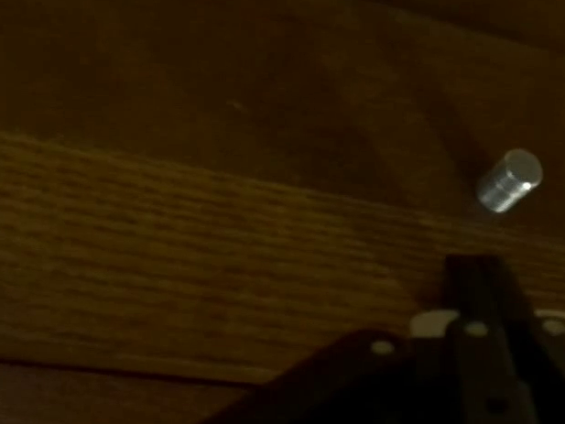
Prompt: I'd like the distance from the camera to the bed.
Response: Not in this picture

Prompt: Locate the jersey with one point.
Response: Not in frame

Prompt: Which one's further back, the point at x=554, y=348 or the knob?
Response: The knob

